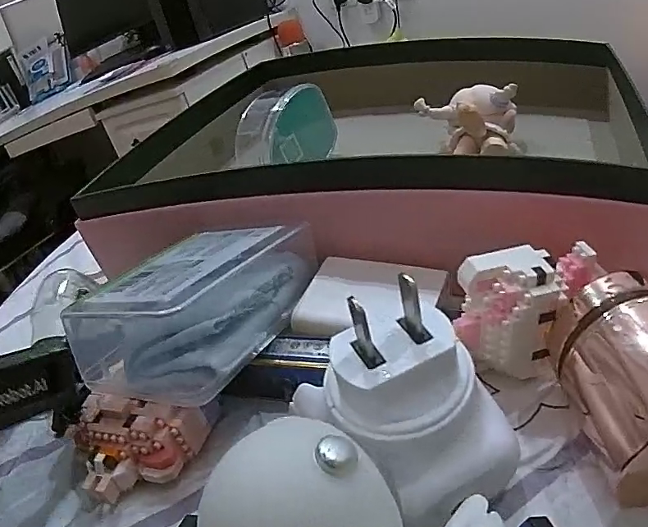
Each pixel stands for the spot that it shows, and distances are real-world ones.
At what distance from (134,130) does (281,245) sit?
1135 mm

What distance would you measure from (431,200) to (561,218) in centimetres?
4.5

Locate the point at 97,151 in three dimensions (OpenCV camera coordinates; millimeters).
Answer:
(-989, -543, 2059)

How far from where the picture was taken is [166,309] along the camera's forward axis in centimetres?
14.1

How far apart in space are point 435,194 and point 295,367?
7.5cm

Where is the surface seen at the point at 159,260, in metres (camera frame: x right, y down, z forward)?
(-0.061, -0.003, 0.183)

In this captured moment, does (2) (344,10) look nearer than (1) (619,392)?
No

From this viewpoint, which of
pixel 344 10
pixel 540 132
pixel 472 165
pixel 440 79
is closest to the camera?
pixel 472 165

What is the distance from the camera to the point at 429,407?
0.105 meters

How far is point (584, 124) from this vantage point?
1.012 ft

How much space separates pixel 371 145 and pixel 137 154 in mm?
148

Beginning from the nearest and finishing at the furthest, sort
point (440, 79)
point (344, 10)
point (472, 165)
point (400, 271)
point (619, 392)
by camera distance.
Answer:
1. point (619, 392)
2. point (472, 165)
3. point (400, 271)
4. point (440, 79)
5. point (344, 10)

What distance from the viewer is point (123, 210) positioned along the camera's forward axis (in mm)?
237

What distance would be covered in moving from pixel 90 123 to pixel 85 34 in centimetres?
59.6

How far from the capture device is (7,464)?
17.7 cm

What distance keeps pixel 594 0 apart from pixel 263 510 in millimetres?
1330

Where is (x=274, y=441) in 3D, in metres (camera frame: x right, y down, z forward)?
(-0.010, 0.034, 0.094)

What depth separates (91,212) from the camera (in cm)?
24.7

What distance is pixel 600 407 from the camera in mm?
110

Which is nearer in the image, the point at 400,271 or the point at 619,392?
the point at 619,392

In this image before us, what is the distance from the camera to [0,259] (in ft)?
5.137

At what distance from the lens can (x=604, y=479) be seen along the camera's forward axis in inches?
4.53

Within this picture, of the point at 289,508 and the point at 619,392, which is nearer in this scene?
the point at 289,508
